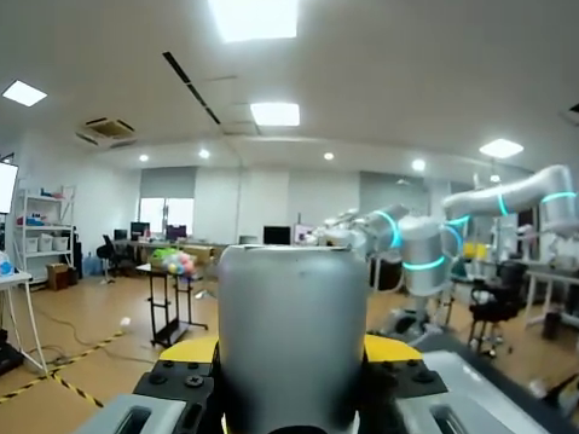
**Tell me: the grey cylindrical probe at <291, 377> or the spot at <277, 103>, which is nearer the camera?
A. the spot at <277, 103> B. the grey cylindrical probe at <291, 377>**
B

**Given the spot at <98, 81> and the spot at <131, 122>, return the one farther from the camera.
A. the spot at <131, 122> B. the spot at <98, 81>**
A

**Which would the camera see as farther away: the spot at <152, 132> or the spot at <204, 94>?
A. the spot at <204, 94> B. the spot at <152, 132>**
B

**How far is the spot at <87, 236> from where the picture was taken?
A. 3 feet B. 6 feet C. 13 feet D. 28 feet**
C

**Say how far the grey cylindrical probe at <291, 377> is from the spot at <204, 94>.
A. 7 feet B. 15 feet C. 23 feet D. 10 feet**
D

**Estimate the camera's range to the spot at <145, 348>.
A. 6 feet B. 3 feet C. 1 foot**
A

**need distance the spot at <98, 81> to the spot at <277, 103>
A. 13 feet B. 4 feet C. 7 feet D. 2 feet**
C

